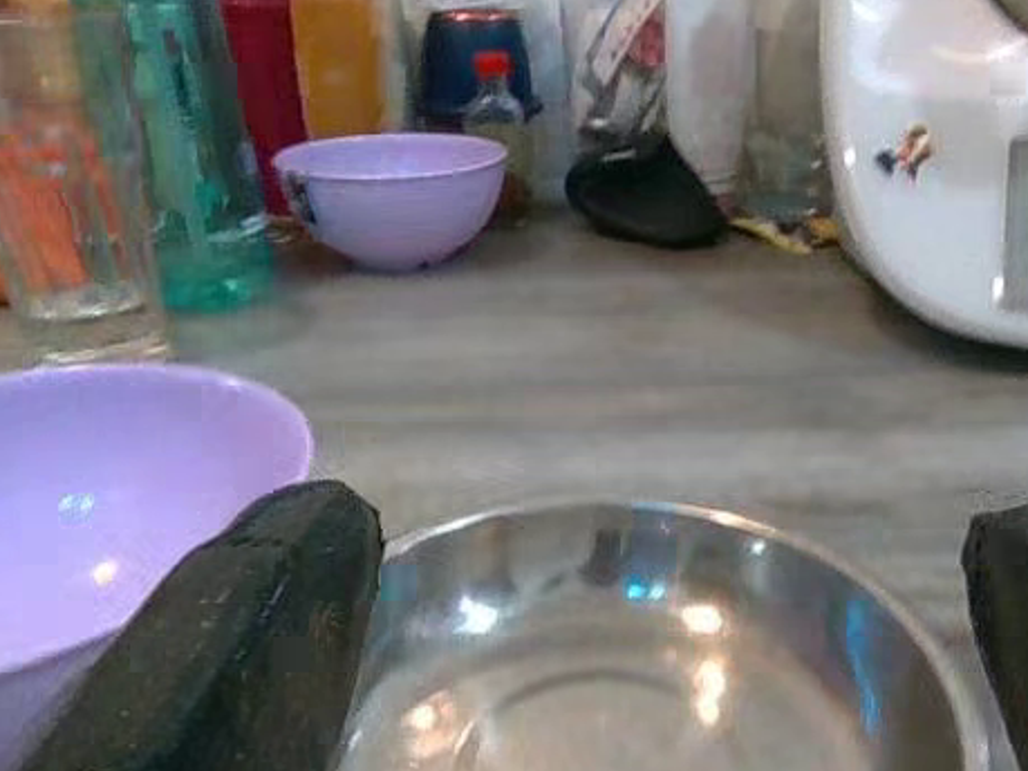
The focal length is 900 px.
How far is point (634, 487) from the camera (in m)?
0.330
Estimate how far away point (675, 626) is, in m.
0.244
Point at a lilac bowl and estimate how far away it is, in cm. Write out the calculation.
Pixel: (399, 202)
Edges: (293, 209), (498, 196)
Apparent size = √((498 - 293)² + (209 - 196)²) = 205 px
True size ≈ 12.1 cm
Distance = focal length × true size / apparent size = 900 × 12.1 / 205 = 53.1 cm
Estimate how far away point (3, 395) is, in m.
0.257
